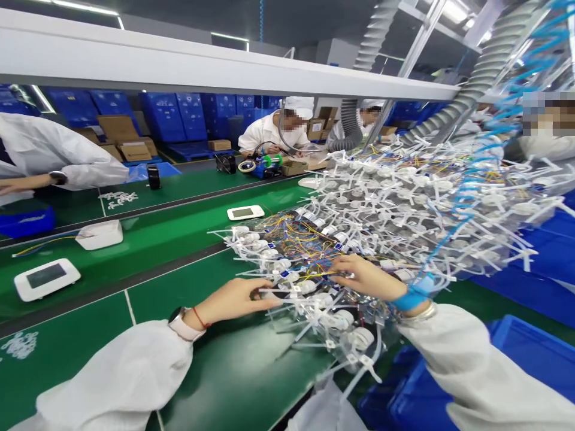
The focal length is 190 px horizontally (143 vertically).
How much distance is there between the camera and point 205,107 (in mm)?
3864

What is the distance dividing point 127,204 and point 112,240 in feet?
0.866

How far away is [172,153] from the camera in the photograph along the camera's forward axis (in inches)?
166.76

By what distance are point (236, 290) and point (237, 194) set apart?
1.950ft

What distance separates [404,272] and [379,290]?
173 mm

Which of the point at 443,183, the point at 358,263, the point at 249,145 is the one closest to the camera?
the point at 358,263

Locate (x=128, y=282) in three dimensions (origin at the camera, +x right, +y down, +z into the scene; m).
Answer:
(-0.362, 0.204, 0.369)

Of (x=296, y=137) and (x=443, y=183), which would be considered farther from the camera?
(x=296, y=137)

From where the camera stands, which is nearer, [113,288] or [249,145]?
[113,288]

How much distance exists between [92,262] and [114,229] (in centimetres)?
13.3

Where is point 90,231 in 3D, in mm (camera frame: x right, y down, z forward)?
(-581, 65, 458)

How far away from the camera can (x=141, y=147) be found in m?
2.701

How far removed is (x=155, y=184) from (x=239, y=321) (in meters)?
0.790

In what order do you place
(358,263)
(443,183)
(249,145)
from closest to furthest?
(358,263)
(443,183)
(249,145)

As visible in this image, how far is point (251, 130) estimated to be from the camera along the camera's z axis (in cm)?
121.2

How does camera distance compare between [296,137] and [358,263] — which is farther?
[296,137]

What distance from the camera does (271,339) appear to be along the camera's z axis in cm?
34.6

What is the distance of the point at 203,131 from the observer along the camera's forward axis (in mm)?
4262

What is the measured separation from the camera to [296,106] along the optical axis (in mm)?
1053

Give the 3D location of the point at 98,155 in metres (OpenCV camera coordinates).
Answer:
(-0.701, -0.298, 0.579)

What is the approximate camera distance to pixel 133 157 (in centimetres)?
260.7

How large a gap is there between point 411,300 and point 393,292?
23 millimetres

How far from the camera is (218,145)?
3.379 meters
